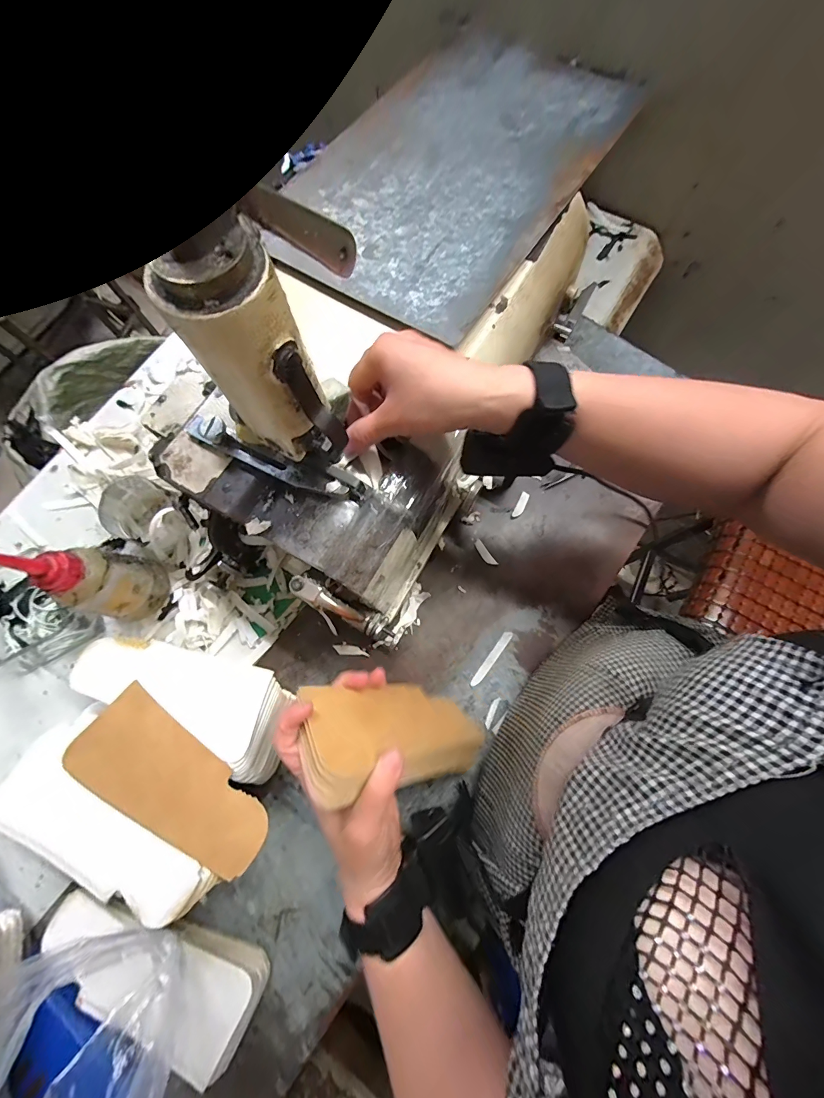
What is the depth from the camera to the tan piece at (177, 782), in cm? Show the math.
Edge pixels: (94, 720), (251, 864)
Actual span across the view ≈ 17.4 cm
Span in pixels = √((251 − 94)² + (864 − 720)²) = 213 px
Focal length ≈ 380 px
Depth = focal length × actual span ÷ span in pixels = 380 × 17.4 ÷ 213 = 31.0 cm
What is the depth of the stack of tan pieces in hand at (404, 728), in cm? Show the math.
Edge pixels: (298, 745), (484, 745)
Actual span across the view ≈ 15.2 cm
Span in pixels = 484 − 298 = 186 px
Depth = focal length × actual span ÷ span in pixels = 380 × 15.2 ÷ 186 = 31.1 cm
